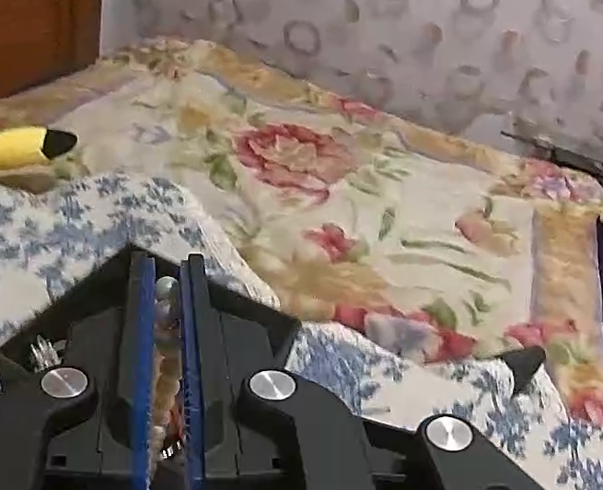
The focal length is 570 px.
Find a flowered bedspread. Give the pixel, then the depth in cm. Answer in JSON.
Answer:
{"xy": [354, 175], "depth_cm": 119.3}

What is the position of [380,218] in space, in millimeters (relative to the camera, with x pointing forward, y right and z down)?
(1086, 152, -46)

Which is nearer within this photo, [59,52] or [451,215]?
[451,215]

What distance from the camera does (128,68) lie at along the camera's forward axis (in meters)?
1.311

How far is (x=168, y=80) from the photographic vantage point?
130.0 cm

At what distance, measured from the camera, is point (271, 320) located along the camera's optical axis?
0.346m

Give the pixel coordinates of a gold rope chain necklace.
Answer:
(161, 396)

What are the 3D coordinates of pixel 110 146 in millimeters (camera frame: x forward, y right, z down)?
(1032, -363, -185)

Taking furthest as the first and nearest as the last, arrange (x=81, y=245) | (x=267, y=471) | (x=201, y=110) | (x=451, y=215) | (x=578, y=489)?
(x=201, y=110) > (x=451, y=215) > (x=81, y=245) > (x=578, y=489) > (x=267, y=471)

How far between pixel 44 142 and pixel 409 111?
163.6 cm

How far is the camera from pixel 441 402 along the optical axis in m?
0.382

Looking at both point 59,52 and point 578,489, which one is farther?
point 59,52

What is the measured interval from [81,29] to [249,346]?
61.92 inches

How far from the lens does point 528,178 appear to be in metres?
1.312

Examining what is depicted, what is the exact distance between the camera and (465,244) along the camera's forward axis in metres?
1.069

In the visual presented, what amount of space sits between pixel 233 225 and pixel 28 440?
2.902 ft

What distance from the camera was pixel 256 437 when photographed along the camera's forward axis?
0.262 feet

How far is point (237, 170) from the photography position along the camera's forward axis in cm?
110.5

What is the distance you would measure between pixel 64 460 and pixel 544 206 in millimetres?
1299
